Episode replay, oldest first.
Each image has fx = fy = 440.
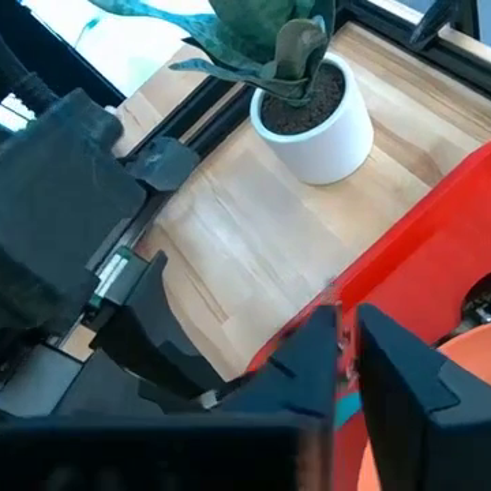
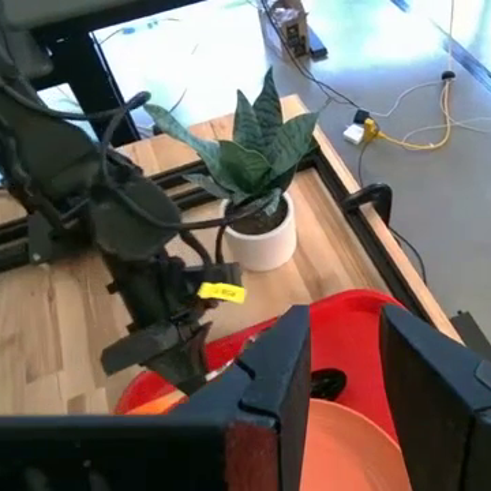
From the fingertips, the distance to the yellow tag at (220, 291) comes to 12.8 inches.
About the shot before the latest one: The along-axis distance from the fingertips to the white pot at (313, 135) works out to 10.9 inches.
